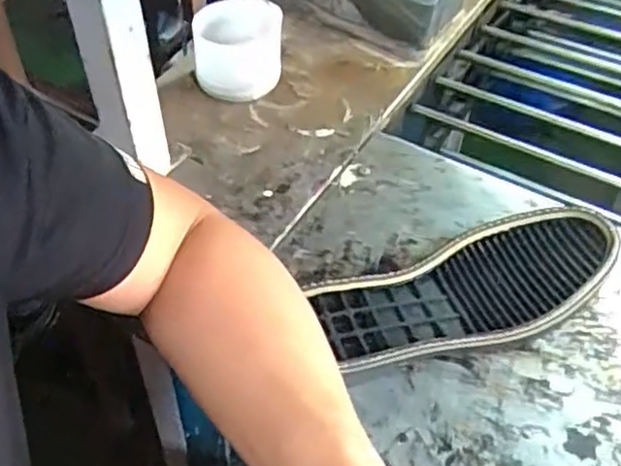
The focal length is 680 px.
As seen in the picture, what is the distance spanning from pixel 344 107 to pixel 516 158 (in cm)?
24.8

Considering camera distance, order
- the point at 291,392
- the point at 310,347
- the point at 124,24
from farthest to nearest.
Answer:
the point at 124,24 > the point at 310,347 > the point at 291,392

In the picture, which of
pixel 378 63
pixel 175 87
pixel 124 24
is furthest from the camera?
pixel 378 63

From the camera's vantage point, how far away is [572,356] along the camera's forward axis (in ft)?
1.719

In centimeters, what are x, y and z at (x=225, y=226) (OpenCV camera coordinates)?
(-5.3, -0.4, 42.0)

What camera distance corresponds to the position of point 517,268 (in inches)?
22.54

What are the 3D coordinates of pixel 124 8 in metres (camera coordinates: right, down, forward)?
(-0.136, -0.165, 0.489)

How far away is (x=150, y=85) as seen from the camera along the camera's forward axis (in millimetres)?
557

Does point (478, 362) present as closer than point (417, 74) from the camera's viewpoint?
Yes

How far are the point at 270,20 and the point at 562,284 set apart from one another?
37.4cm

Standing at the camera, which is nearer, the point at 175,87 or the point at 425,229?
the point at 425,229

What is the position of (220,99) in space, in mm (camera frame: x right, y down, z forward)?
(-95, -141, 712)

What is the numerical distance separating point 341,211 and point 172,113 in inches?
8.15

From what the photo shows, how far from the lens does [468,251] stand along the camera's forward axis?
1.908 feet

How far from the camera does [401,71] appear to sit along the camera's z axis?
762 mm

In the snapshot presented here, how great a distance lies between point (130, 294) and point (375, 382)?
203 mm

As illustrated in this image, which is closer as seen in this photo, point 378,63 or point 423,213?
point 423,213

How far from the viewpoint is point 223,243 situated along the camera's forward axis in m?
0.407

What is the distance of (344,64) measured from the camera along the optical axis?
30.22 inches

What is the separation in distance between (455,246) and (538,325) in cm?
9.5

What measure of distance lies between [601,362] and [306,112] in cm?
36.0

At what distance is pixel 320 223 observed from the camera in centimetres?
60.4

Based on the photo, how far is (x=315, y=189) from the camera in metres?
0.632
